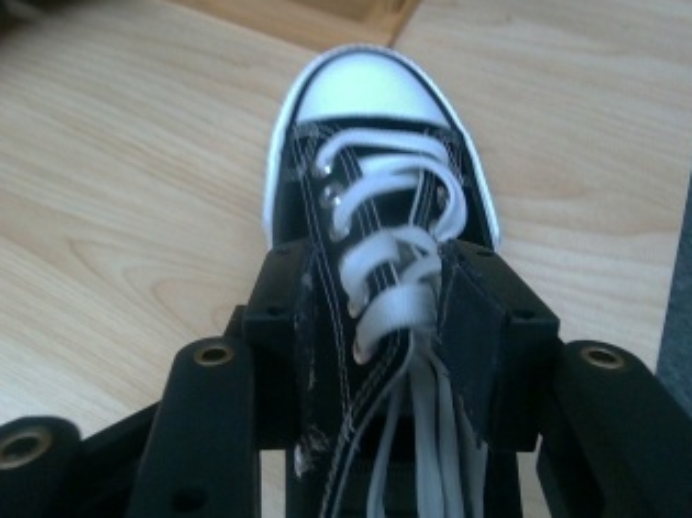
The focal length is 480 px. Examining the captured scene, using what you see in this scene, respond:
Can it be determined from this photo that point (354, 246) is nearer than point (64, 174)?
Yes

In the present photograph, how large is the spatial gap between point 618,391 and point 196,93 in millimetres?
241

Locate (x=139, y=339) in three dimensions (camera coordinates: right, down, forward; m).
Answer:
(-0.084, 0.033, 0.192)

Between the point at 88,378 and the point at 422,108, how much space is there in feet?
0.55

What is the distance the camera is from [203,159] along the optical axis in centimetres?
23.0

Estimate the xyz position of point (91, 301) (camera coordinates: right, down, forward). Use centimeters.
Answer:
(-10.8, 1.8, 19.8)

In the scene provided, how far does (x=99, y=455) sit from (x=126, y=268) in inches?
6.26

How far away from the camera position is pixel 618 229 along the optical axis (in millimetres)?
217

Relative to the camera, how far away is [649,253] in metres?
0.21

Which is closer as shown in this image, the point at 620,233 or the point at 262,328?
the point at 262,328

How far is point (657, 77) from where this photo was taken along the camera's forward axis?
25.8cm

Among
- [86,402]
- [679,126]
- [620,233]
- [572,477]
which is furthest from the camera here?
[679,126]

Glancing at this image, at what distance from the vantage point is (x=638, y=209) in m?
0.22

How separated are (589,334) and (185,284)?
6.63 inches

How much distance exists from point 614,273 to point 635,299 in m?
0.01

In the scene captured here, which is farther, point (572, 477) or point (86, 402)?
point (86, 402)

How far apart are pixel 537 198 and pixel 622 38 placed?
12.6 centimetres

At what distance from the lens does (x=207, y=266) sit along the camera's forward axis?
206 mm

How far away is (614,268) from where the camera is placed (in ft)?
0.69

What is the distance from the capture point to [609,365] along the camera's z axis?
2.74 inches

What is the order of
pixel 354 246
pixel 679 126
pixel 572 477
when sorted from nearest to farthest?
pixel 572 477
pixel 354 246
pixel 679 126

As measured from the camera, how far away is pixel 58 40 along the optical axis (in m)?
0.27

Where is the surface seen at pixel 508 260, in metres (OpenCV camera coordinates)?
(0.070, 0.000, 0.209)
